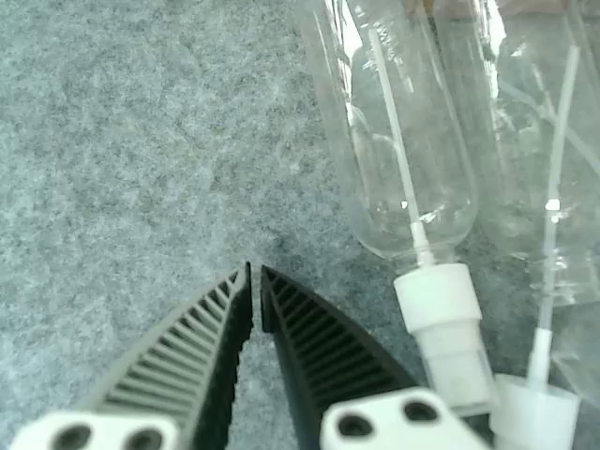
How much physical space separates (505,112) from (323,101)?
6.7 centimetres

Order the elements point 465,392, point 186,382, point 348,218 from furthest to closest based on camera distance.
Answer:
1. point 348,218
2. point 465,392
3. point 186,382

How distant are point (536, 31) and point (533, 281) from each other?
0.090 metres

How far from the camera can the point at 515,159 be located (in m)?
0.150

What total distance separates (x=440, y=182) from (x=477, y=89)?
0.127 ft

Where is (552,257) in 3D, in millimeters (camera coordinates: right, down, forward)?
(86, 8, 144)

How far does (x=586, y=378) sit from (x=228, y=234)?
0.443ft

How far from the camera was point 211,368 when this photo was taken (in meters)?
0.092

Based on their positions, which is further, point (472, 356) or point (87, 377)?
point (87, 377)

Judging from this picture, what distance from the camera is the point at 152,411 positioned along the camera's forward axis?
0.082 metres

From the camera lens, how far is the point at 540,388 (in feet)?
0.439

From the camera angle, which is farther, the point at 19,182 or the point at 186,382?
the point at 19,182

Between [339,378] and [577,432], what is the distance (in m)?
0.108

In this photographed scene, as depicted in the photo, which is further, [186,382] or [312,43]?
[312,43]

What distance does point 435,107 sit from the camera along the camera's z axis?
0.504 ft

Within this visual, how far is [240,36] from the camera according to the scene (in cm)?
17.7

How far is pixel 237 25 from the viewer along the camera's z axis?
0.177 meters

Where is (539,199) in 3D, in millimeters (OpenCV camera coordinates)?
(83, -12, 146)

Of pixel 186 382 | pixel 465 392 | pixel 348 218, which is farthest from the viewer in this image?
pixel 348 218

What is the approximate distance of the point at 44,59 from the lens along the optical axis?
185mm

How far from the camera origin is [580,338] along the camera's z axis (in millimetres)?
142

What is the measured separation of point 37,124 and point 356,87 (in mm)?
136

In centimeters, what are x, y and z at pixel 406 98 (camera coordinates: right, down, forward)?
(3.9, -4.9, 15.4)
